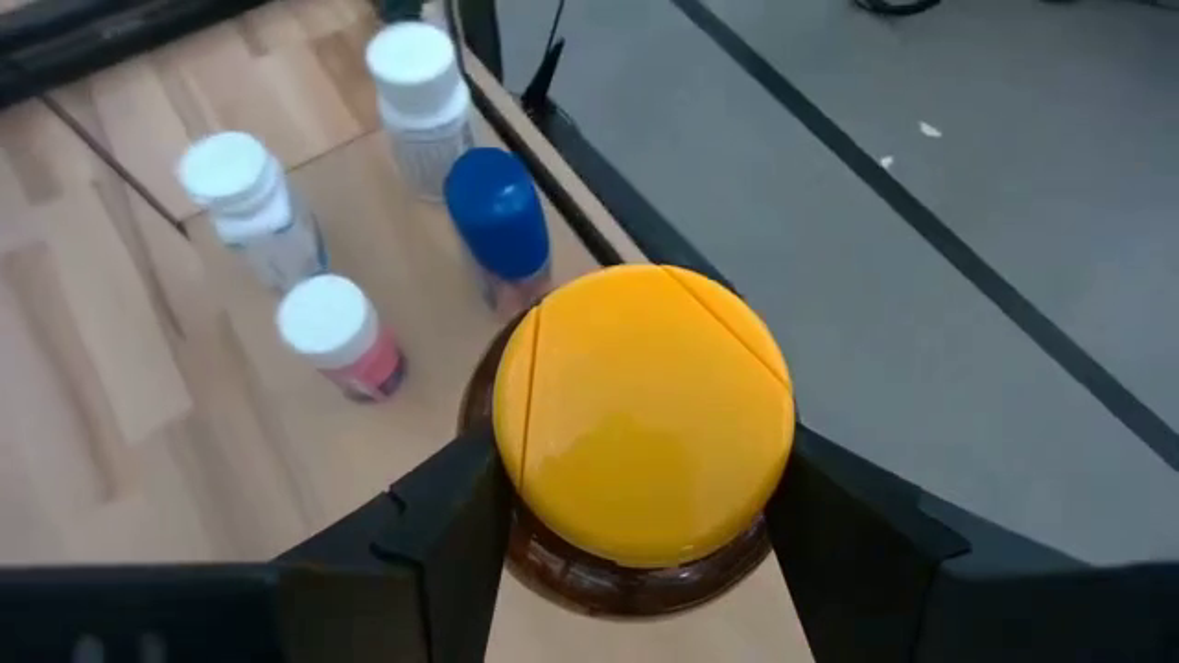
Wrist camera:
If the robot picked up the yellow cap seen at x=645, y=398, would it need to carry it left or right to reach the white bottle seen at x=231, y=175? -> left
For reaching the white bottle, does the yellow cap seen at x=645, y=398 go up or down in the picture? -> up
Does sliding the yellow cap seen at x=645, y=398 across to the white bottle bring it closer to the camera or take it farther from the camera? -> farther
